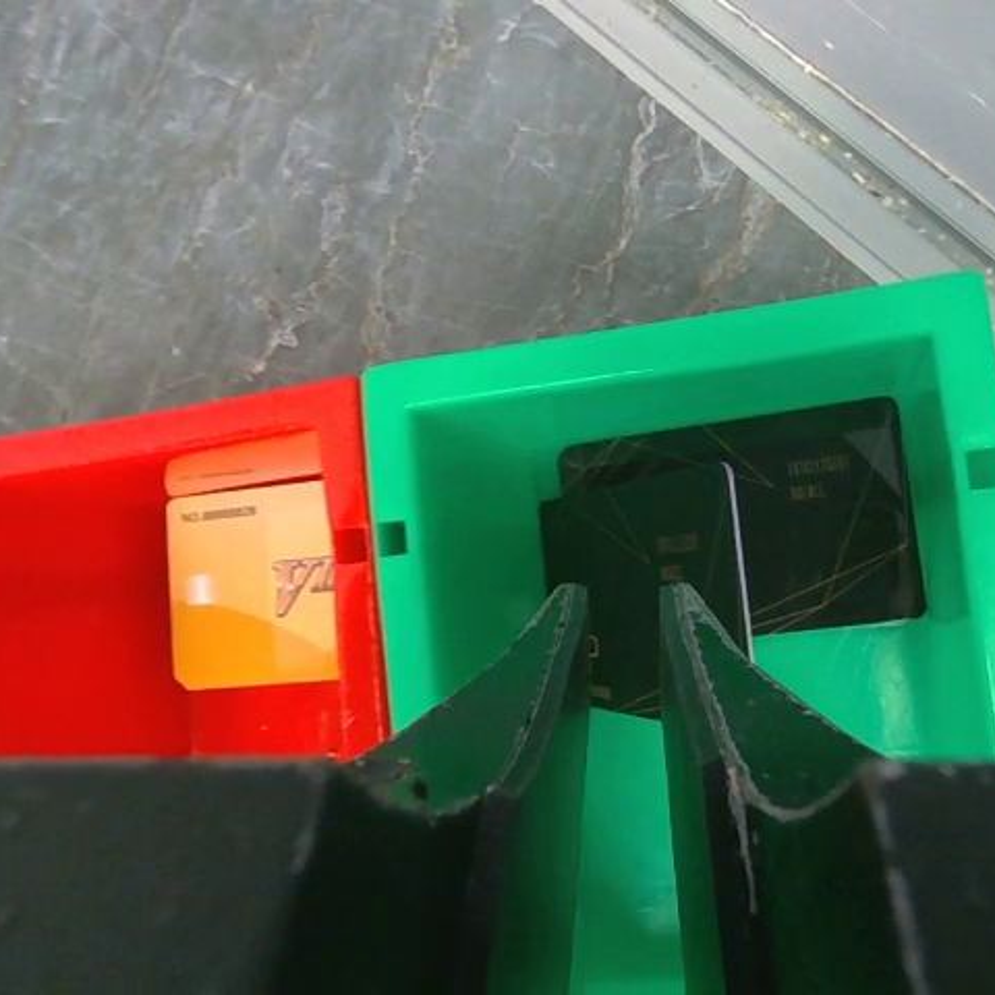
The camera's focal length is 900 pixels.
Question: The distance from the gripper fingertips to the black VIP card @ [645, 533] is what?
Answer: The distance from the fingertips to the black VIP card @ [645, 533] is 6.7 cm.

